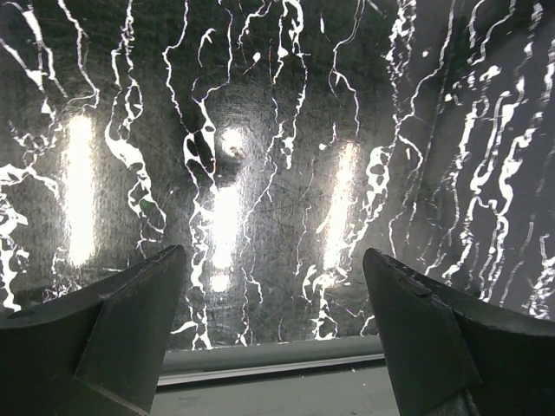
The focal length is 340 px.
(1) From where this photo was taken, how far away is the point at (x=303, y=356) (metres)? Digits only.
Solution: 0.355
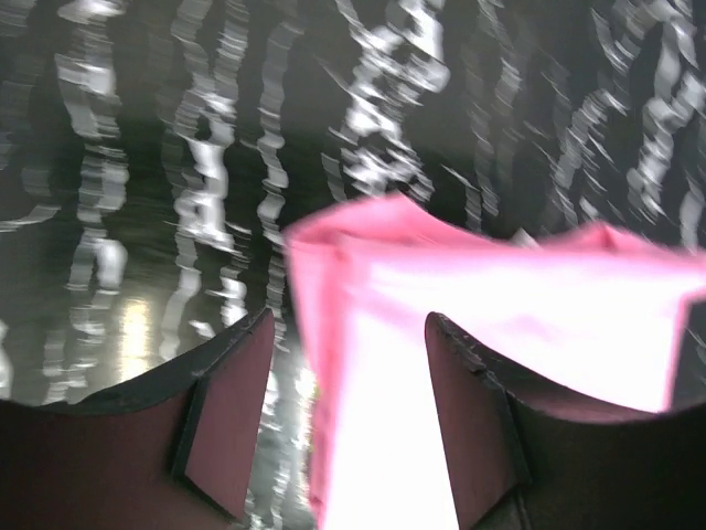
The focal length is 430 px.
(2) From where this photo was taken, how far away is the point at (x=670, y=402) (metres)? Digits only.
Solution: 0.329
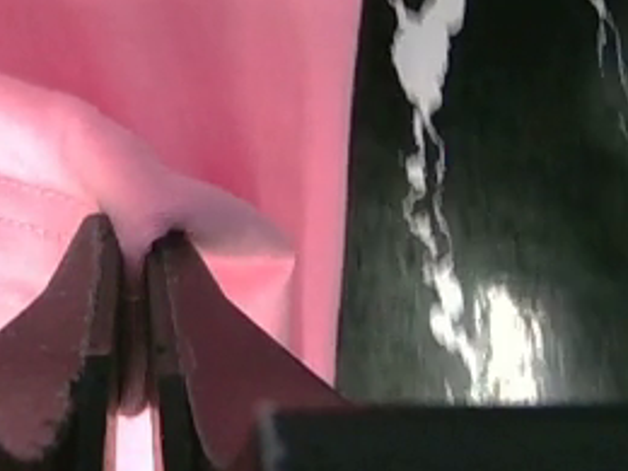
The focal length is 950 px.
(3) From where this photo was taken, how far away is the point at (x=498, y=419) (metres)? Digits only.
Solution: 0.037
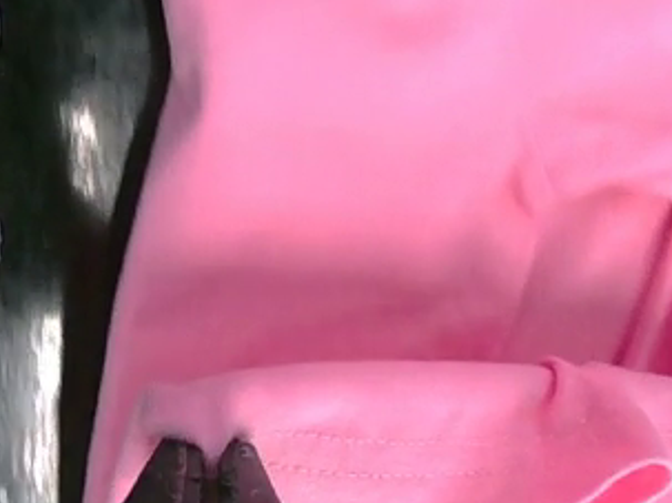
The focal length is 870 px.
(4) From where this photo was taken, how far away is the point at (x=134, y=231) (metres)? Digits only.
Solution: 0.175
